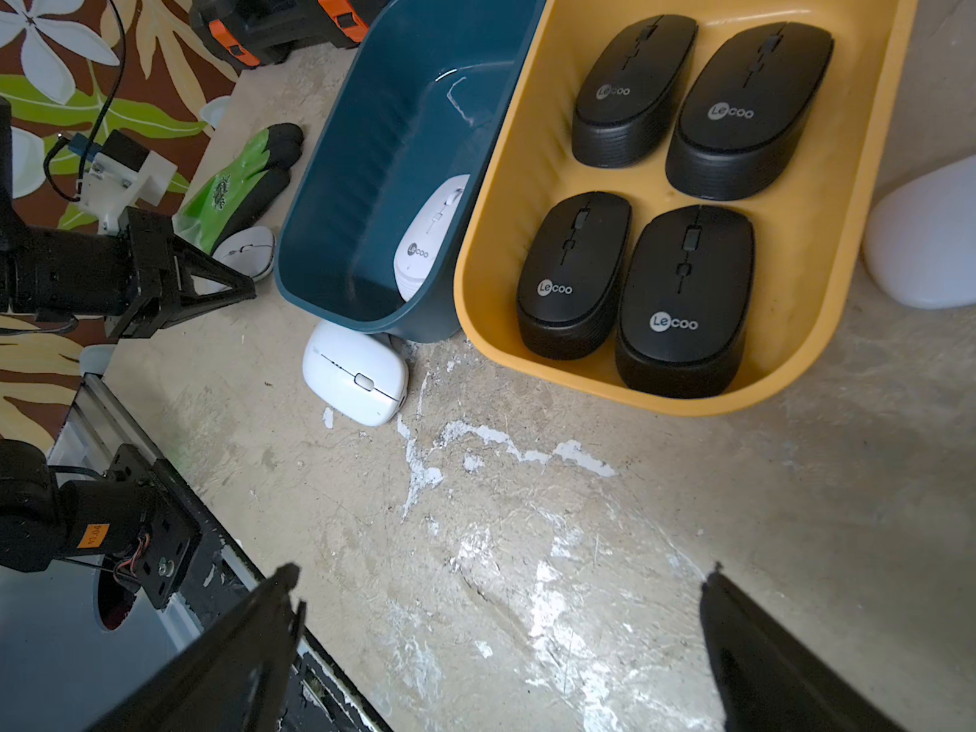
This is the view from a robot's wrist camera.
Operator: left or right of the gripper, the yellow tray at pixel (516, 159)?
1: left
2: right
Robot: 2
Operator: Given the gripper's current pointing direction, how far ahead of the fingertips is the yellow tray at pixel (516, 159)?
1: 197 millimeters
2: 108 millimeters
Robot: 1
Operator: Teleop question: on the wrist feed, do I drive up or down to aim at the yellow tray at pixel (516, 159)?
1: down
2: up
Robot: 2
